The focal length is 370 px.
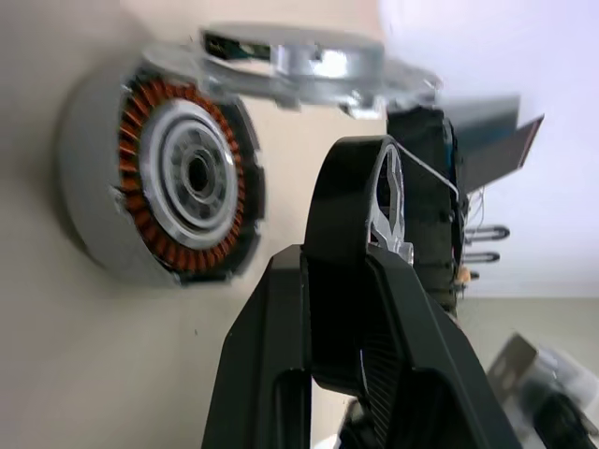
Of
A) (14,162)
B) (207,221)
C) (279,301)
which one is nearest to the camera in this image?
(279,301)

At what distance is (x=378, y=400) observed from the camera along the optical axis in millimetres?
68

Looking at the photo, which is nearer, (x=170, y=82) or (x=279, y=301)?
(x=279, y=301)

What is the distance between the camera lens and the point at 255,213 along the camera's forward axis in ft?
0.60

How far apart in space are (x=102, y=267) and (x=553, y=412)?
18.4 centimetres

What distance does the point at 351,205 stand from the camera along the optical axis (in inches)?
3.42

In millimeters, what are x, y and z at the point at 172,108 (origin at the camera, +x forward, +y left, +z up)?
(132, 46, 43)

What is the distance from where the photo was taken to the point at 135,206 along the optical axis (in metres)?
0.11

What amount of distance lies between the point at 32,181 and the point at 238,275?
86 millimetres

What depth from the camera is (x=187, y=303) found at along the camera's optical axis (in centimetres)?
17.4

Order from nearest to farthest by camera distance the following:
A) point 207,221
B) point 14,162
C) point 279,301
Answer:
point 279,301 < point 14,162 < point 207,221

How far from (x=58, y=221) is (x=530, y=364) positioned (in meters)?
0.19

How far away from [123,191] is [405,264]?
8.4 centimetres

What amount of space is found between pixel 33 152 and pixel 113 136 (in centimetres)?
2.7

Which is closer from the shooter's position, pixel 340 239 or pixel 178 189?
pixel 340 239

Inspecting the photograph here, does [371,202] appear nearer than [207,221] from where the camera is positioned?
Yes

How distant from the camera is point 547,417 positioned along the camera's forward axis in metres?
0.15

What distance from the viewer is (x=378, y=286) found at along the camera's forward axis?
7.0 cm

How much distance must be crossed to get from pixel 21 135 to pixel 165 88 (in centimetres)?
4.6

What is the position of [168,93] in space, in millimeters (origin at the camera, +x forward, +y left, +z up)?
(130, 47, 48)

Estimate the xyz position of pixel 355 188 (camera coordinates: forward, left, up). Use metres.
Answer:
(0.090, -0.013, 0.009)

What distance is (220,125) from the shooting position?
16.4 centimetres

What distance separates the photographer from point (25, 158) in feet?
0.35
